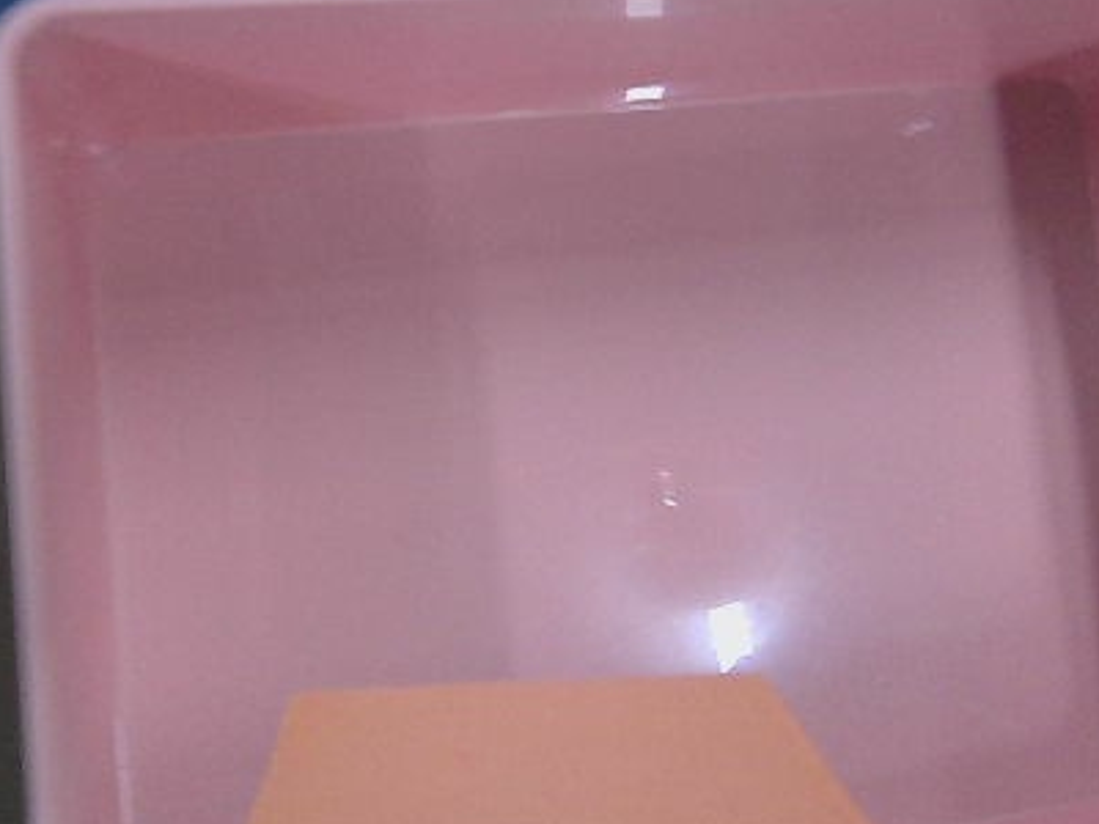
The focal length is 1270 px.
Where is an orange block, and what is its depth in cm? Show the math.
Position in the image: (603, 808)
Edge pixels: (254, 810), (855, 810)
Size in pixels = 855 - 254 = 601 px
Real size: about 6.5 cm
Depth = focal length * real size / size in pixels = 1270 * 6.5 / 601 = 13.7 cm
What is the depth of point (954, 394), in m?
0.342
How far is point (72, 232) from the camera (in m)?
0.305
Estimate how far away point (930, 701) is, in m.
0.337
